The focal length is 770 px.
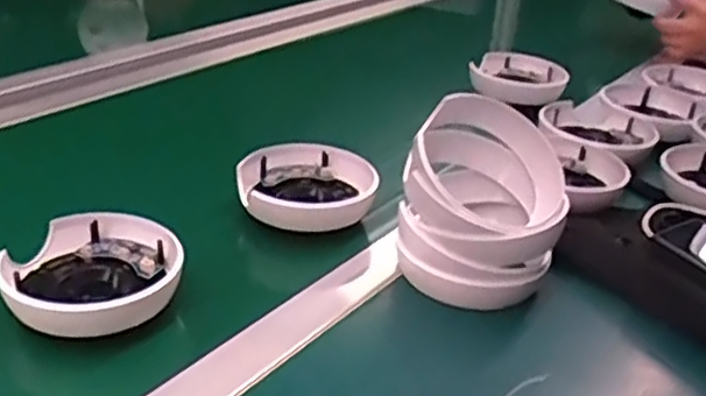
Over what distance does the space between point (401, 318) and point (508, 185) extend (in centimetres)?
14.1

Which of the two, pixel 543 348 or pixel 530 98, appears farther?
pixel 530 98

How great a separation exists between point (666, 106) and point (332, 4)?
2.840ft

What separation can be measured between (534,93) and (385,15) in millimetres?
754

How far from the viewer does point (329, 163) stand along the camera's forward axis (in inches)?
27.25

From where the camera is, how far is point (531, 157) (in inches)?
23.67

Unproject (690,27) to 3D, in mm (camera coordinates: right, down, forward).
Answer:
(516, -261, 1196)

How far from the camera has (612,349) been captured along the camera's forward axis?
0.552m

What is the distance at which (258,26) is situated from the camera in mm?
1603

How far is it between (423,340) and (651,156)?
37.3cm

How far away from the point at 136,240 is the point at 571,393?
0.321 m

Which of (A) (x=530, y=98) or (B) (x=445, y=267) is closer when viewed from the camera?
(B) (x=445, y=267)

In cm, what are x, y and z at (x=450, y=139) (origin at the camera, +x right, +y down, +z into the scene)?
(7.8, -4.7, 62.1)

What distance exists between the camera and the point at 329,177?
68.9 centimetres

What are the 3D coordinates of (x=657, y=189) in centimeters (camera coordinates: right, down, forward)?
(29.2, -0.8, 74.7)

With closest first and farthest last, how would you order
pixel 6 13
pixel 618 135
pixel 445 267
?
pixel 445 267
pixel 618 135
pixel 6 13

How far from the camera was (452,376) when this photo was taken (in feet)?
1.652

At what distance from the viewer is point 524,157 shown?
0.605 m

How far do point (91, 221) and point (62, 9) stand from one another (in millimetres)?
1050

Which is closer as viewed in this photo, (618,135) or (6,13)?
(618,135)

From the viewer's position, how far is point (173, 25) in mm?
2210

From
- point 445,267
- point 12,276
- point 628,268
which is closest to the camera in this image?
point 12,276

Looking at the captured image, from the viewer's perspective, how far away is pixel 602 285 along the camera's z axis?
613 millimetres
